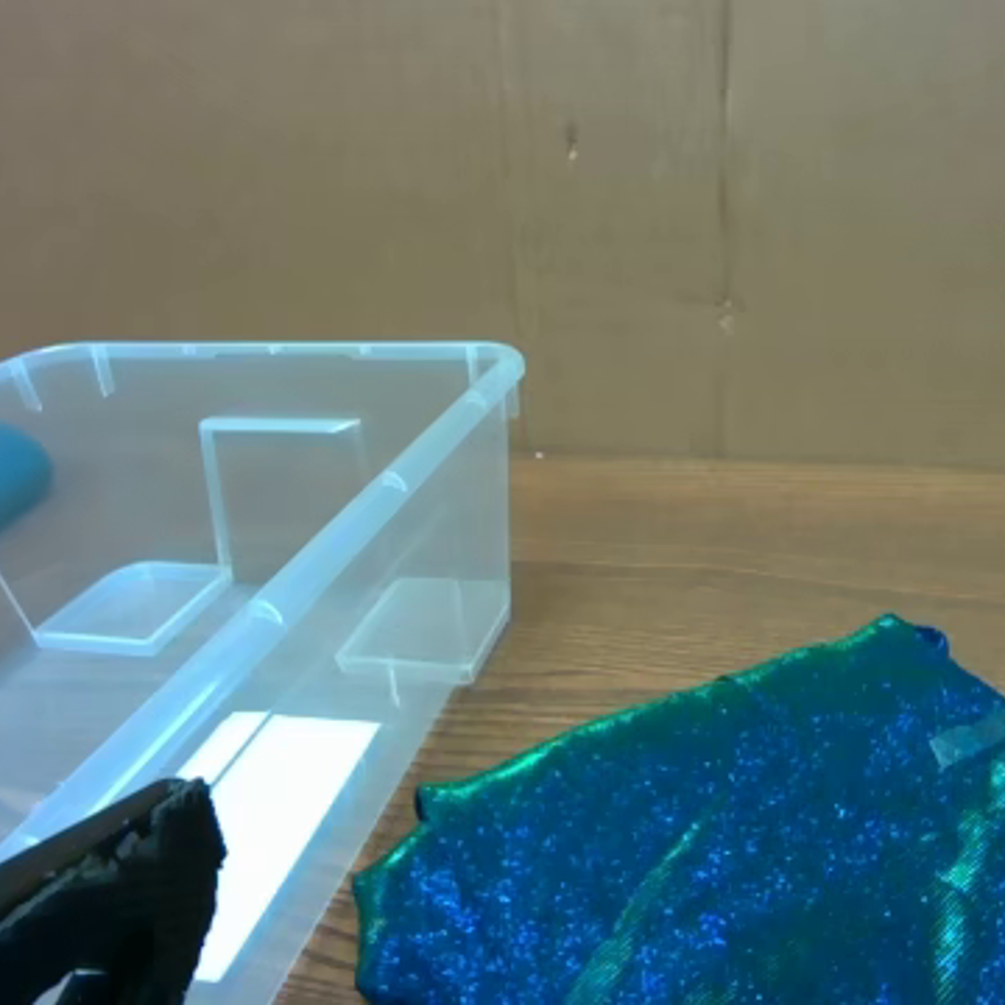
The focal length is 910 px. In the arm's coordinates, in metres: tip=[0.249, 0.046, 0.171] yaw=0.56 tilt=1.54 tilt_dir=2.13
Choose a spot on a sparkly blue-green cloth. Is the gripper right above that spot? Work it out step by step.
Sparkly blue-green cloth: pixel (841, 841)
Going straight down, the gripper lands: below the picture
Gap right in the picture ≈ 0.060 m
Gap up in the picture ≈ 0.152 m
Picture right, in the arm's axes = (cos(yaw), sin(yaw)) = (cos(0.56), sin(0.56)) = (0.847, 0.531)
Picture up, in the arm's axes = (-sin(yaw), cos(yaw)) = (-0.531, 0.847)
Move = gap right * picture right + gap up * picture up = 0.060 * (0.847, 0.531) + 0.152 * (-0.531, 0.847) = (-0.030, 0.161) m
Goal = tip + move = (0.249, 0.046) + (-0.030, 0.161) = (0.219, 0.207) m
Length of the move = sqrt((-0.030)^2 + 0.161^2) = 0.164 m
Lined up (within 0.02 m)? 0.164 >= 0.02, so no
